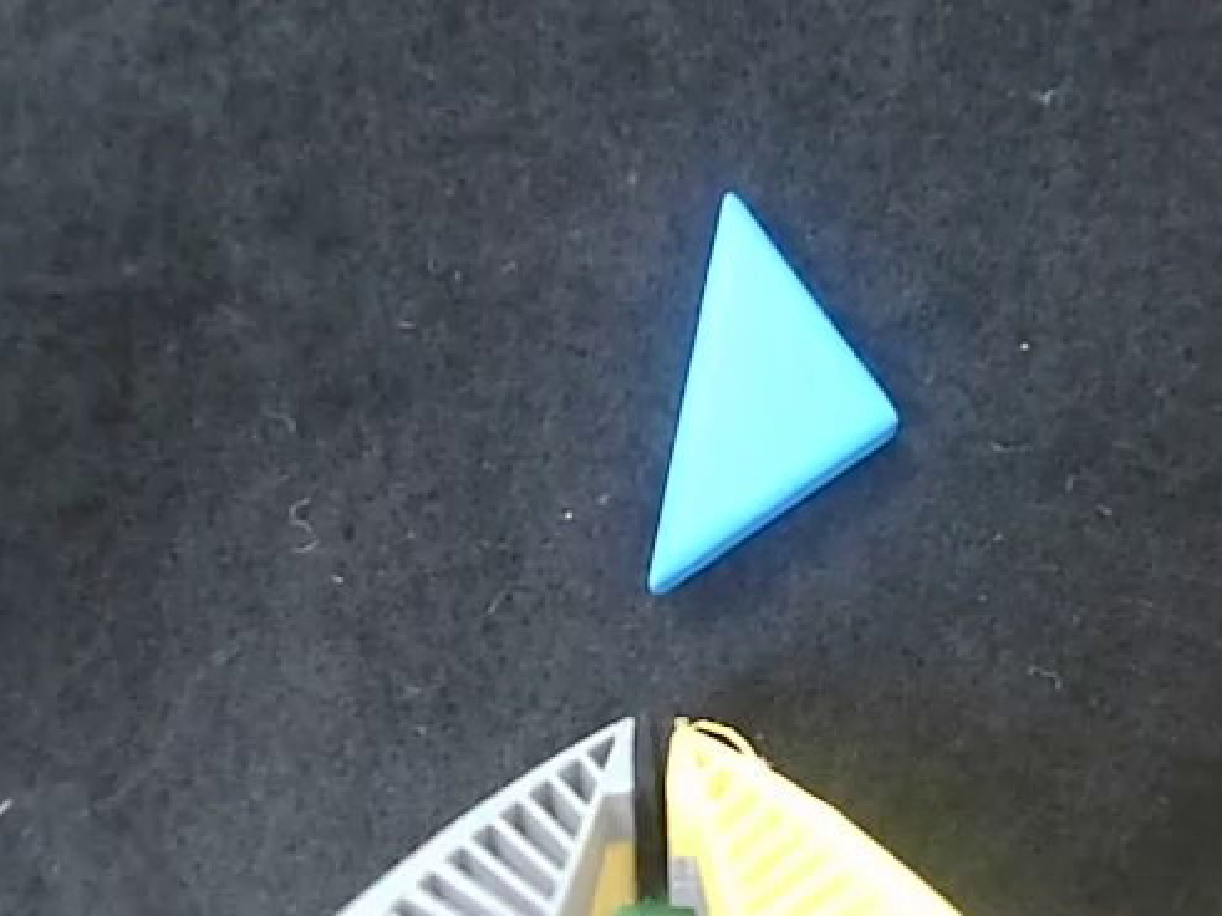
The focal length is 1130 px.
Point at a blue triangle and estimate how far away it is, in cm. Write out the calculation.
Pixel: (760, 399)
Edges: (684, 391), (894, 432)
Size in the image = √((894 - 684)² + (432 - 391)²) = 214 px
Real size ≈ 2.4 cm
Distance = focal length · real size / size in the image = 1130 · 2.4 / 214 = 12.7 cm
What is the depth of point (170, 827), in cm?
13.7
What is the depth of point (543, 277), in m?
0.138
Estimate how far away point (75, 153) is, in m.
0.145
